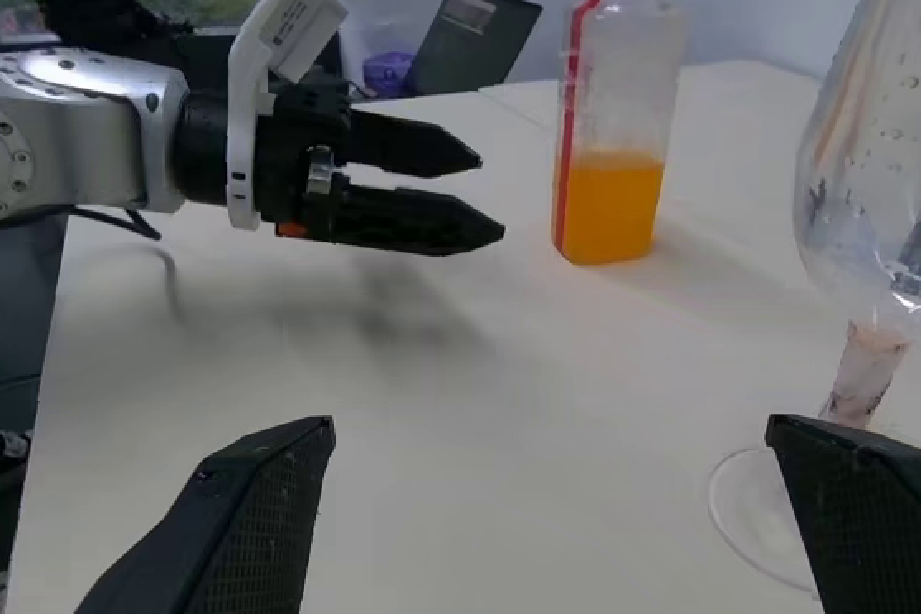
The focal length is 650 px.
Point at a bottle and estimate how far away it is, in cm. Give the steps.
Location: (617, 118)
Endpoints: (564, 115), (670, 128)
Size in the image = sqrt((670 - 564)^2 + (128 - 115)^2) = 107 px
Real size: about 5.8 cm
Depth = focal length * real size / size in the image = 650 * 5.8 / 107 = 35.2 cm
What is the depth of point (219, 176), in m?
0.278
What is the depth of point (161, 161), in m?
0.275
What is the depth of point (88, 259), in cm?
39.0
